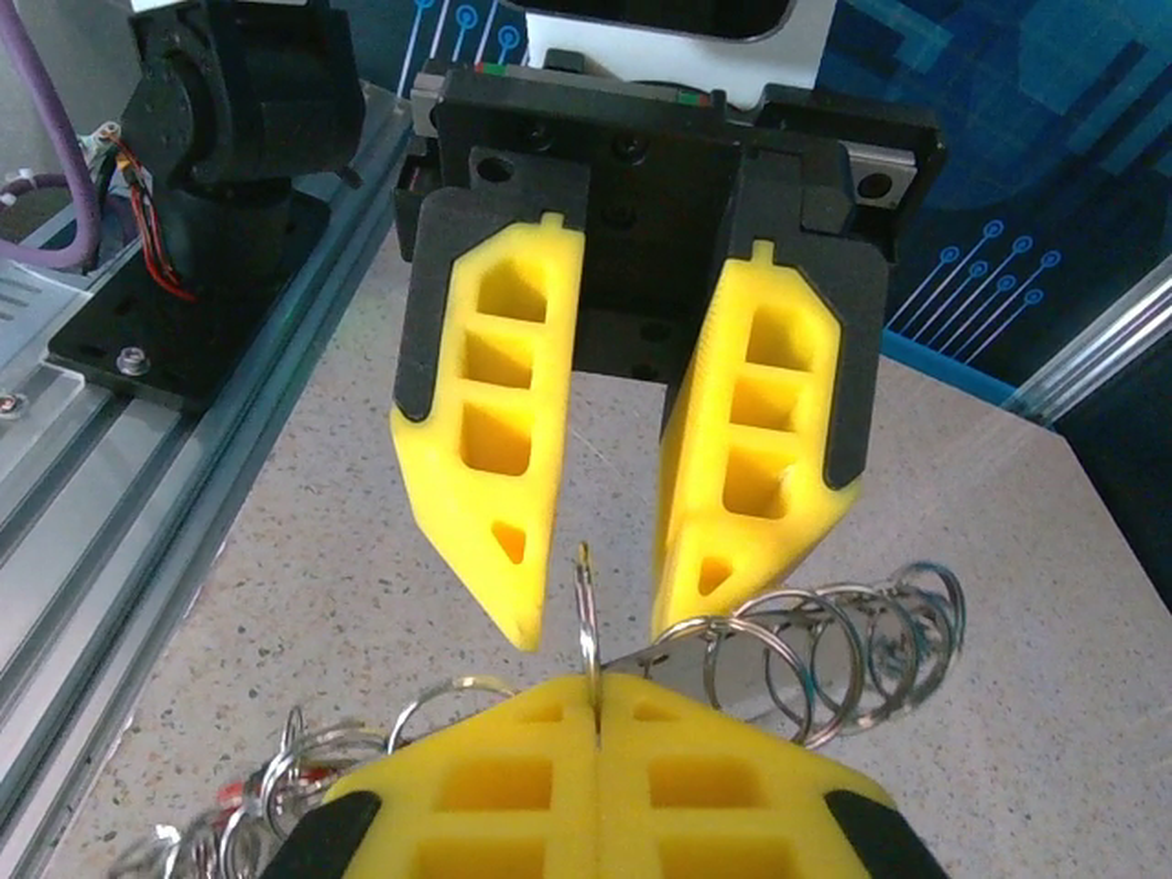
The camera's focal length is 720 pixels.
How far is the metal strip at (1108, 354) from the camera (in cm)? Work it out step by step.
Real span ≈ 5.6 cm
Edges: (1086, 328), (1122, 369)
Span in the image = √((1122 - 1086)² + (369 - 328)²) = 55 px
Depth = focal length · real span / span in the image = 720 · 5.6 / 55 = 73.3 cm
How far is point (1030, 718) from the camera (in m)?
0.440
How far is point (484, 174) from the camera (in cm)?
12.5
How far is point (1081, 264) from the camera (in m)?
0.702
